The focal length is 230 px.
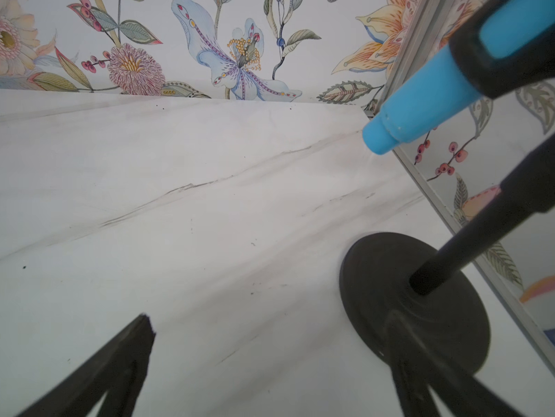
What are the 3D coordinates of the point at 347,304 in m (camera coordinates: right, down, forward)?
(0.056, 0.072, 0.194)

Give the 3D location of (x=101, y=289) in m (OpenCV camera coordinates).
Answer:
(-0.141, 0.060, 0.181)

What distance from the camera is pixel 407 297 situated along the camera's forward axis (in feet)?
0.639

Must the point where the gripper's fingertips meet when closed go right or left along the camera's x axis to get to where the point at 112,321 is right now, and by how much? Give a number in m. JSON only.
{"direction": "left", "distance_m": 0.117}

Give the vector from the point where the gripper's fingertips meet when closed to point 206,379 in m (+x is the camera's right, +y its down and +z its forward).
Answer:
(-0.042, 0.058, 0.058)

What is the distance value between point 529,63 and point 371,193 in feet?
0.651

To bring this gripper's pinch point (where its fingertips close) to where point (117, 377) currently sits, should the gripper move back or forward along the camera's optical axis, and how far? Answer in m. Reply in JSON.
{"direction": "back", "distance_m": 0.023}

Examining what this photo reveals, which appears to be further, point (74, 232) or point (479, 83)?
point (74, 232)

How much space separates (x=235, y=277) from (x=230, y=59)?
1.140 ft

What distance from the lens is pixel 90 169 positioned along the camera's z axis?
0.868 ft

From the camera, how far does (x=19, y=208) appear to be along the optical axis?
21.8cm

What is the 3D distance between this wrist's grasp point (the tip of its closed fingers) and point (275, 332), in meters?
0.091

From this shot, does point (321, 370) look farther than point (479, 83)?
Yes

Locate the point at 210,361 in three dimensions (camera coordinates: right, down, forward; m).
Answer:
(-0.047, 0.098, 0.162)

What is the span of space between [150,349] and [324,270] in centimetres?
15.6

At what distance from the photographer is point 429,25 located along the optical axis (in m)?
0.368

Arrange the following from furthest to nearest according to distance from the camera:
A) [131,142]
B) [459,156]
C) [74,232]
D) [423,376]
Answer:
[459,156] → [131,142] → [74,232] → [423,376]

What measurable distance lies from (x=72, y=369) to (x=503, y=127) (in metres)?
0.470

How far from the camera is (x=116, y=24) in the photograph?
13.05 inches

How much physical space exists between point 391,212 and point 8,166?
17.63 inches

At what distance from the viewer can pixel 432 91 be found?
13.1cm

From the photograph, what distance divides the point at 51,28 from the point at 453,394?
1.814ft

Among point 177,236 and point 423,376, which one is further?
point 177,236

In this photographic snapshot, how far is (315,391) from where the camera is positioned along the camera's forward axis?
6.29 inches

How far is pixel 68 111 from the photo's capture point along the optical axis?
0.337 meters

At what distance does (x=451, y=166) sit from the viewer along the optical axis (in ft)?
1.171

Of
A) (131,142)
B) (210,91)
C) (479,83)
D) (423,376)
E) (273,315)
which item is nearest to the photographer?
(423,376)
